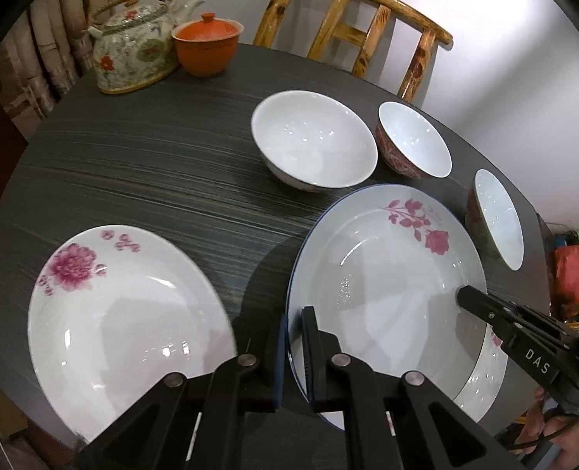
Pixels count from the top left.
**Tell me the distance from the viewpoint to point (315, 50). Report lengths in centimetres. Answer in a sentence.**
Looking through the camera, point (315, 50) is about 39.3 centimetres away.

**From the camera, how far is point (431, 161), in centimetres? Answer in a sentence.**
The depth of point (431, 161) is 25.7 centimetres.

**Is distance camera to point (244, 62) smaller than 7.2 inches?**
No.

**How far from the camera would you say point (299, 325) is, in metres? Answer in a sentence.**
The depth of point (299, 325) is 0.118 metres.

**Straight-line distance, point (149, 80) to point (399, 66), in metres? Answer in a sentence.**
The real-world distance between point (149, 80) and point (399, 66) is approximately 0.558 metres.

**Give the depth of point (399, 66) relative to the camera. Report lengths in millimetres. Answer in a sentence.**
In this image, the depth of point (399, 66) is roughly 446 millimetres.

